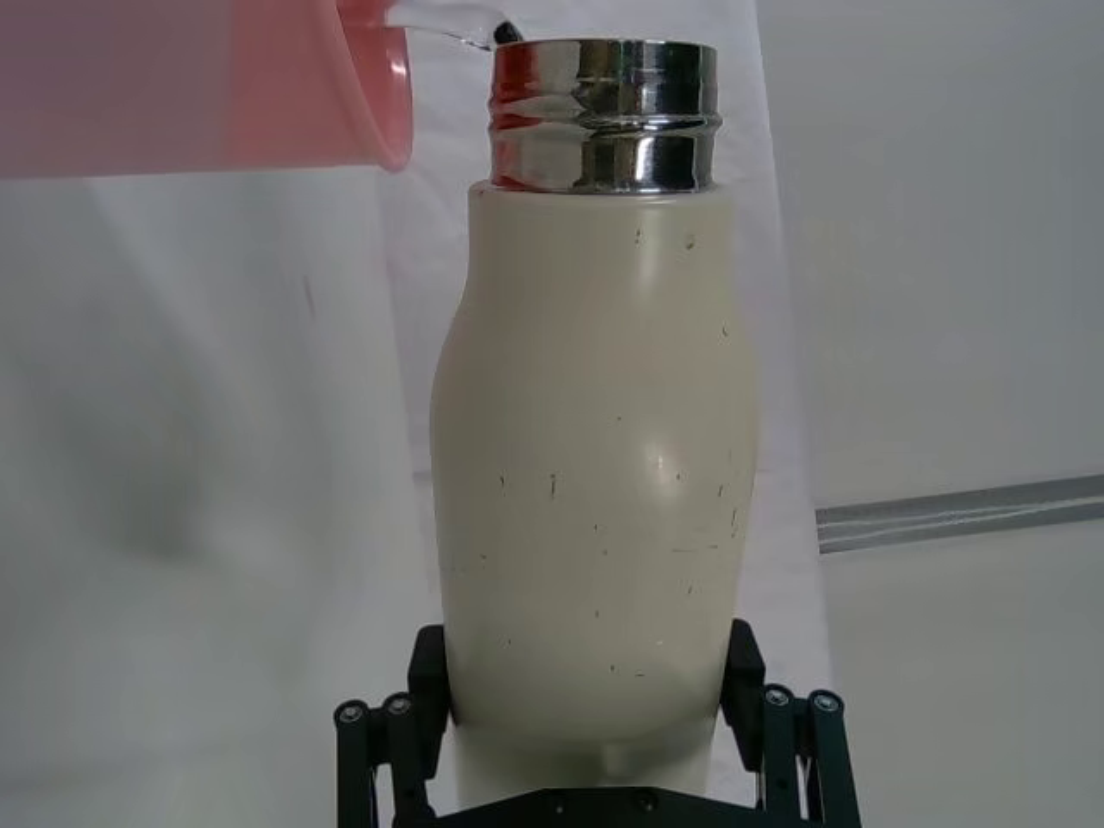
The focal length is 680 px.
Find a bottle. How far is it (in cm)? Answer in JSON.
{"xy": [592, 426], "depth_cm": 11.2}
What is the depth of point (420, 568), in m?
0.48
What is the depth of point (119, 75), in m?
0.10
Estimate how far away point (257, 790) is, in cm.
21.2
